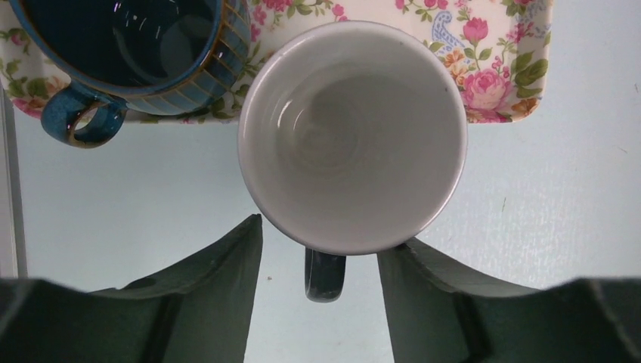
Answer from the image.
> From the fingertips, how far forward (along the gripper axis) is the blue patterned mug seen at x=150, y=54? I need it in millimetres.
Approximately 88 millimetres.
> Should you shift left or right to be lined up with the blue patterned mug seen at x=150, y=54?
Left, that's it.
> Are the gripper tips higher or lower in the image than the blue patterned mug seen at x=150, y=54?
The gripper tips are lower in the image.
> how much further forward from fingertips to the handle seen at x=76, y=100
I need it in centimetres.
The handle seen at x=76, y=100 is 2.7 centimetres ahead.
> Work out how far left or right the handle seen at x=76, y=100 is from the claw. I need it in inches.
Best guess: 3.8 inches to the left.
